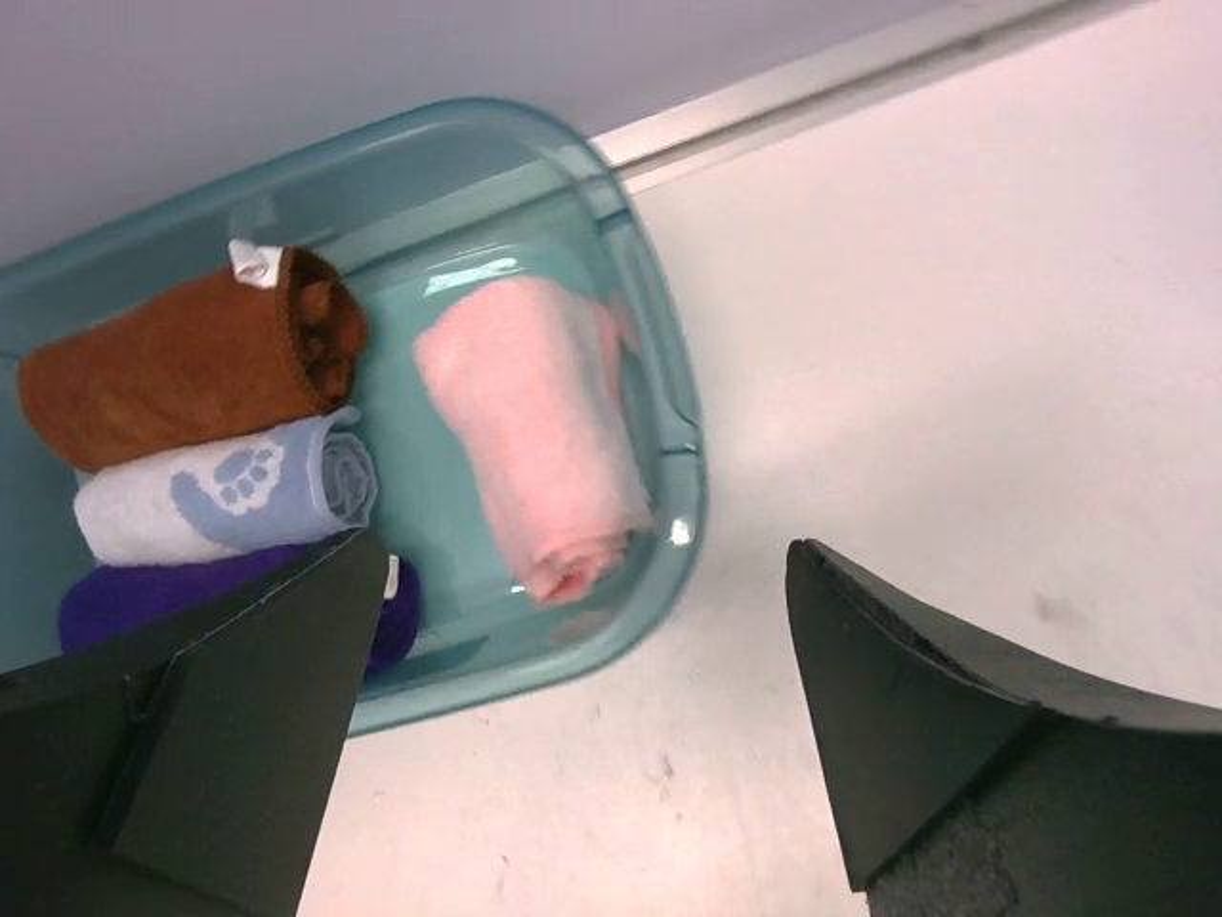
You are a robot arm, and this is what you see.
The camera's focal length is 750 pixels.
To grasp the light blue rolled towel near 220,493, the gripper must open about 2.1 inches.
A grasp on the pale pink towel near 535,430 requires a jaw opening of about 2.8 inches.
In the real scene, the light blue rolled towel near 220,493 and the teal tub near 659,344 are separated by 8.3 inches, point to point.
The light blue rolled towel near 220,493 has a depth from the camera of 13.4 inches.
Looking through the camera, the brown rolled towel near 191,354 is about 13.6 inches away.
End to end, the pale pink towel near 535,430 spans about 5.3 inches.
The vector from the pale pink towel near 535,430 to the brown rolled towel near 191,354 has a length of 6.6 inches.
